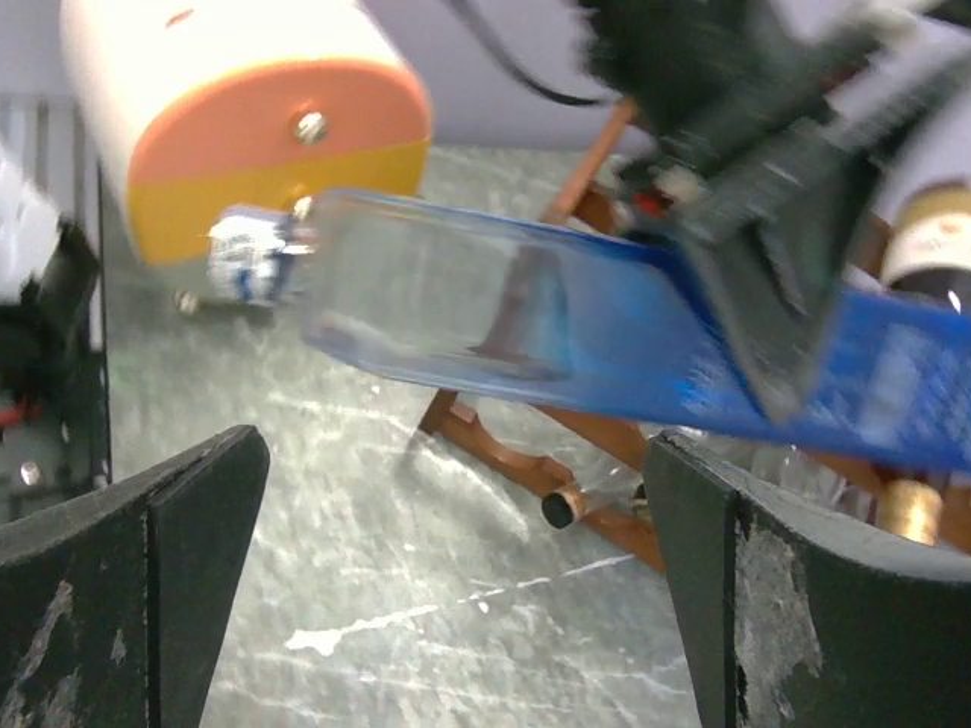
Along the tool axis, the bottle at (947, 258) sits beyond the tool tip by 24.6 centimetres.
In the left-right direction, the bottle at (947, 258) is displaced from the claw by 31.1 centimetres to the right.
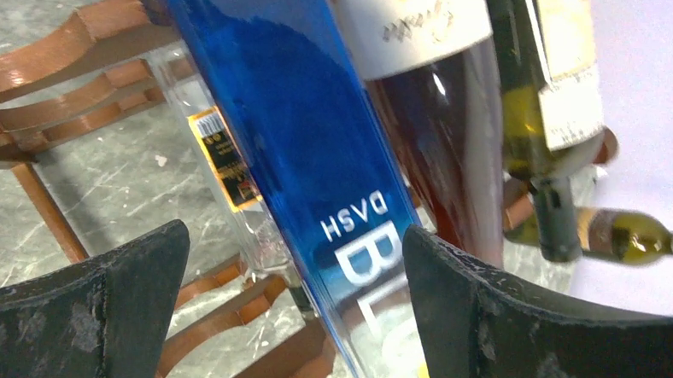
Along the tool axis, the olive-green bottle at (538, 7) sits beyond the tool tip by 13.7 centimetres.
In the left-right direction, the olive-green bottle at (538, 7) is displaced from the claw by 13.9 centimetres to the right.
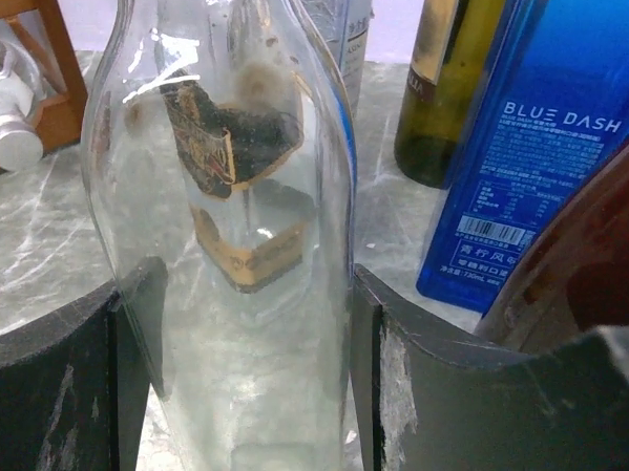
In the left-right direction, the wine bottle at (611, 271) is displaced from the claw by 9.1 centimetres to the right.
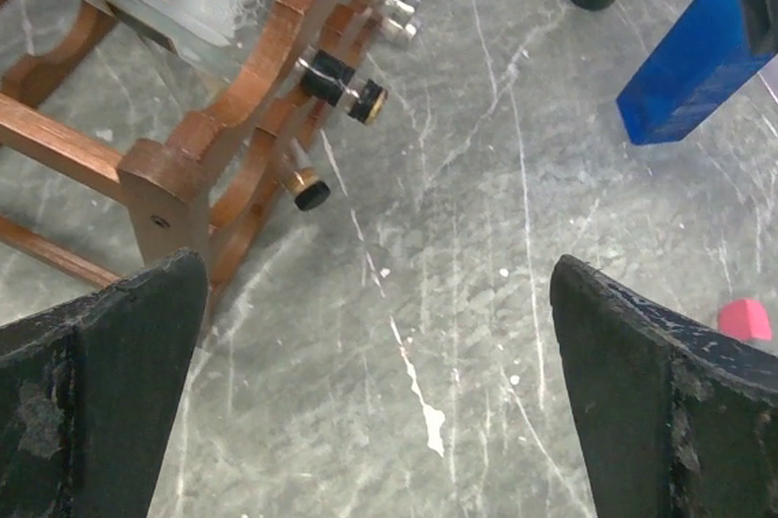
In the left-right direction, the blue bottle is displaced from the claw by 25.3 centimetres to the right.
